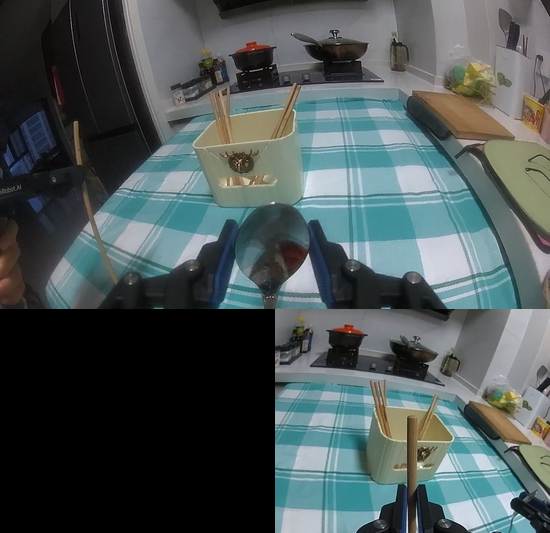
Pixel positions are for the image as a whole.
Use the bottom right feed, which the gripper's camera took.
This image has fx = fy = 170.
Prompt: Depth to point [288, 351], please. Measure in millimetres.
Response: 673mm

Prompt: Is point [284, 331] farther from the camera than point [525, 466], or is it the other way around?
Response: point [284, 331]

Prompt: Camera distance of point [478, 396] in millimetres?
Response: 1099mm

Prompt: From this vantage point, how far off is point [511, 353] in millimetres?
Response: 986mm

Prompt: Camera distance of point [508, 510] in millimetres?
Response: 382mm

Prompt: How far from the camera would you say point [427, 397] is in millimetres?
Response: 894mm

